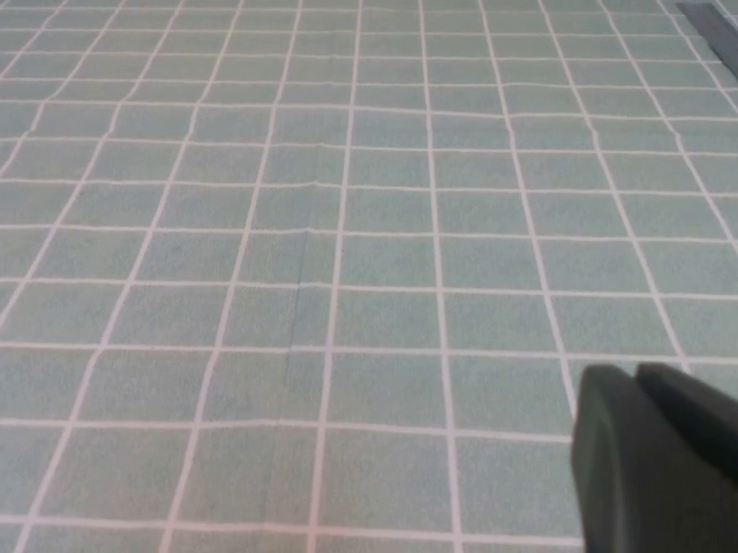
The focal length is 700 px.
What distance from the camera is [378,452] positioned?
10.69 inches

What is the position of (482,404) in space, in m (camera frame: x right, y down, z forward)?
(0.048, 0.047, 0.288)

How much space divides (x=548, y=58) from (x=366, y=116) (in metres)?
0.161

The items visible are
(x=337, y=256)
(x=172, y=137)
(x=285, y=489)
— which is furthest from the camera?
(x=172, y=137)

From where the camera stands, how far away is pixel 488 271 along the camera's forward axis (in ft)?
1.148

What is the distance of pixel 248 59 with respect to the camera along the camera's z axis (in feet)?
1.748

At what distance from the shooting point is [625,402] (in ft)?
0.319

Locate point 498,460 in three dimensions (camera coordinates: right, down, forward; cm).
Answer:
(5.0, 6.5, 26.8)

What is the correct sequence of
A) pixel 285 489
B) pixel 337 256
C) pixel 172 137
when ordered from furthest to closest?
pixel 172 137
pixel 337 256
pixel 285 489

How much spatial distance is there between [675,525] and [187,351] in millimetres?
271

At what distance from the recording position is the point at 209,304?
1.093 feet

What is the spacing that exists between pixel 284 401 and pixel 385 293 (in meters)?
0.079

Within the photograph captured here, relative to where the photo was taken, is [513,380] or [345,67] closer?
[513,380]

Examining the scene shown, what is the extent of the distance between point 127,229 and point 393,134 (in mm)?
177

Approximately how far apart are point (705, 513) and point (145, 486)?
232 millimetres

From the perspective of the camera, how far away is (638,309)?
1.079 feet

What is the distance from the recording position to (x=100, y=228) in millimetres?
378

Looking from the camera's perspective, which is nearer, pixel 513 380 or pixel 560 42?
pixel 513 380

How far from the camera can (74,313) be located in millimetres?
330

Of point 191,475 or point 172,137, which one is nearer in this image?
point 191,475

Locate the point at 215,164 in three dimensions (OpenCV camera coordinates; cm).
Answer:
(-9.2, -7.7, 42.6)

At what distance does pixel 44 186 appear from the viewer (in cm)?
40.8

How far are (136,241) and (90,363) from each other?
8.6cm
